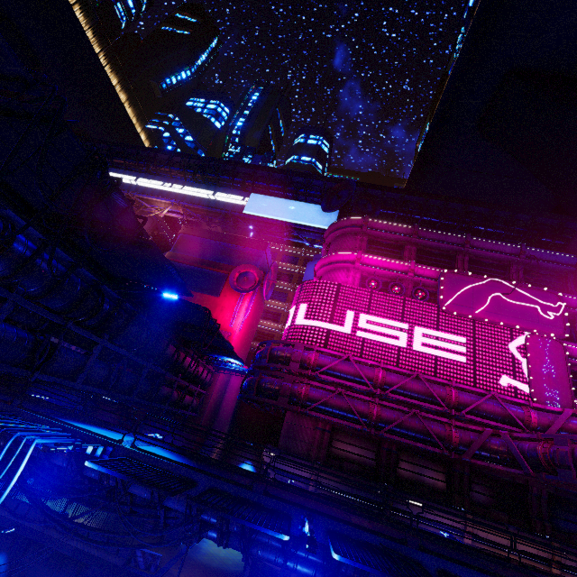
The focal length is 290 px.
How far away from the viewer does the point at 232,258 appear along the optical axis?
39.4 meters

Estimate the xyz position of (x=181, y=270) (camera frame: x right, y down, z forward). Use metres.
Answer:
(-14.34, -2.48, 38.72)

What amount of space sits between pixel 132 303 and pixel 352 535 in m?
14.2

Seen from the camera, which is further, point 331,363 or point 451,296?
point 451,296

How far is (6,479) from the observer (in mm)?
24250

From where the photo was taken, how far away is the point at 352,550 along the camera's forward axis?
27.0 ft

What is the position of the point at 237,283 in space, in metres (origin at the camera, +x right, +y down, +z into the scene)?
(-6.31, -0.61, 35.75)

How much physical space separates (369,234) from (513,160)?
1632 inches

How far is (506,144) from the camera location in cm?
4506

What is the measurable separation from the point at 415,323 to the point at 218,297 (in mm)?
22895

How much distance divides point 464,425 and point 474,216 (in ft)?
98.7

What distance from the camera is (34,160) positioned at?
7461 mm

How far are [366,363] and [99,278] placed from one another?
1960 cm

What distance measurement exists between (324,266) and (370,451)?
17.0 m

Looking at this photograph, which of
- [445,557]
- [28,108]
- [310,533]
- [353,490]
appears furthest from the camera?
[353,490]

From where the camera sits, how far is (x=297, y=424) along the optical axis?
23078 mm

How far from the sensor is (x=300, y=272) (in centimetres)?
6162

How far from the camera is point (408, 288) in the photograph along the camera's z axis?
27.4 m

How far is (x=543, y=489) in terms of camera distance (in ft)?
65.1

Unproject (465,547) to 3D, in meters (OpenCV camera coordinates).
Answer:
(7.32, 10.70, 11.91)

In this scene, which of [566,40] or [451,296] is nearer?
[451,296]

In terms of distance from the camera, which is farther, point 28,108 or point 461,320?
point 461,320

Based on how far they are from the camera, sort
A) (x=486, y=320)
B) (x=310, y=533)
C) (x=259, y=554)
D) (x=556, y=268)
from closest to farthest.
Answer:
(x=310, y=533)
(x=259, y=554)
(x=486, y=320)
(x=556, y=268)
